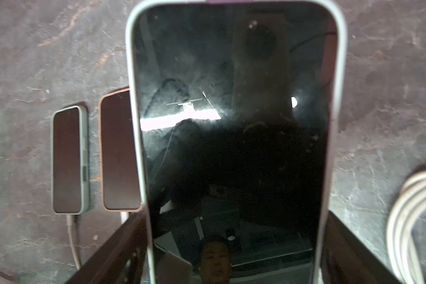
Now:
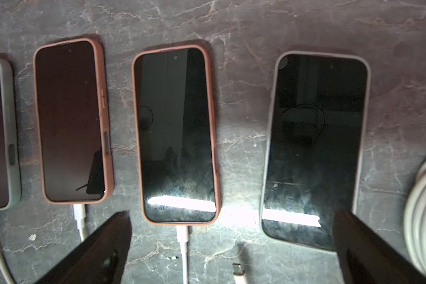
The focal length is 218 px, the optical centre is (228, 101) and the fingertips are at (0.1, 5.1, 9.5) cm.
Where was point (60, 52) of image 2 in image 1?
[115, 99]
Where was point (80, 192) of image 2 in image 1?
[126, 202]
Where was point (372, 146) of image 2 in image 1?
[353, 166]
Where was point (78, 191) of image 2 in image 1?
[124, 202]
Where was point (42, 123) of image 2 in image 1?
[103, 150]
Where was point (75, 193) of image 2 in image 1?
[123, 203]
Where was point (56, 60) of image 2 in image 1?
[112, 105]
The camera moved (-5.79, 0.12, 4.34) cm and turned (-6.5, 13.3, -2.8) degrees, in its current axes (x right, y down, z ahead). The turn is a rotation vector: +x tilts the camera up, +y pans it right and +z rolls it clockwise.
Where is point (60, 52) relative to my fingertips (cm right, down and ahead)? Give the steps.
Match in image 1: (115, 99)
Lens distortion: small
With the camera's turn undone = (115, 99) rotated by (6.5, -13.3, 2.8) degrees = (40, 64)
Parallax in x = 40 - 60 = -20 px
Pixels from centre = 40 - 228 = -188 px
Depth = (focal length * move right - pixels from centre * move ahead) / parallax = (218 * (-5.79) - (-188) * 4.34) / (-20) = (-1262.22 - (-815.92)) / (-20) = -446.3 / (-20) = 22.3 cm
Right of the camera ~ -17.2 cm
Down from the camera ~ -4.6 cm
Offset = (right, down, depth) - fingertips = (-17.2, -4.6, 22.3) - (0.1, 5.1, 9.5) = (-17.3, -9.7, 12.8) cm
If I closed now, would that point be between the fingertips? no
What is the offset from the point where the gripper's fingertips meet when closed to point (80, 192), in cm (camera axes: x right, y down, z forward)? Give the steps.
Match in image 1: (126, 202)
Lens distortion: small
With the camera's turn undone = (126, 202) rotated by (6.5, -13.3, 2.8) degrees = (57, 179)
Parallax in x = 57 - 80 = -23 px
Pixels from centre = 57 - 228 = -171 px
Depth = (focal length * move right - pixels from centre * move ahead) / parallax = (218 * (-5.79) - (-171) * 4.34) / (-23) = (-1262.22 - (-742.14)) / (-23) = -520.08 / (-23) = 22.6 cm
Right of the camera ~ -15.3 cm
Down from the camera ~ 8.8 cm
Offset = (right, down, depth) - fingertips = (-15.3, 8.8, 22.6) - (0.1, 5.1, 9.5) = (-15.4, 3.7, 13.1) cm
If I closed now, would that point be between the fingertips? no
